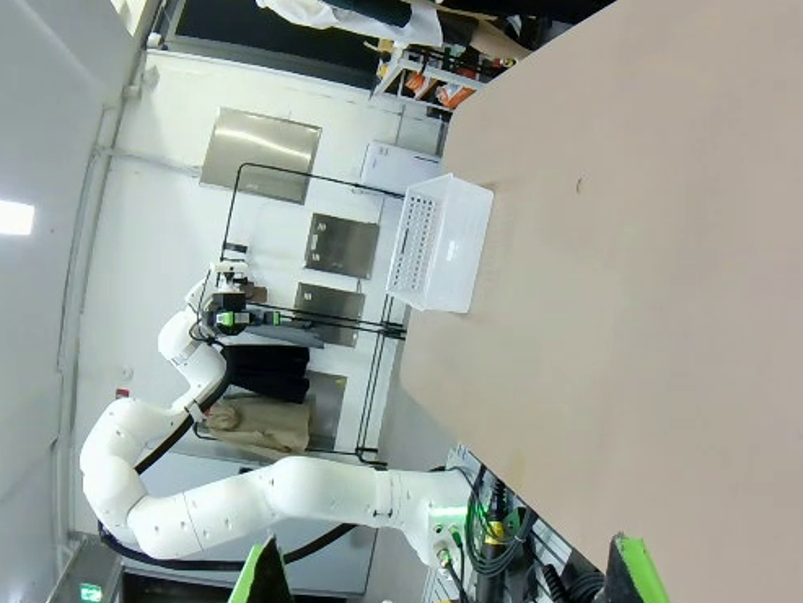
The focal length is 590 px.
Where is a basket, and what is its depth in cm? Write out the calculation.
Location: (438, 240)
Opposite edges: (424, 311), (453, 177)
Span in pixels = √((453 − 424)² + (311 − 177)²) = 137 px
Real span ≈ 20.1 cm
Depth = focal length × real span / span in pixels = 590 × 20.1 / 137 = 86.6 cm
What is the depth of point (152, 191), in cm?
358.3
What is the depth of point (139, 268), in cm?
365.2
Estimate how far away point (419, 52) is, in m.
2.747
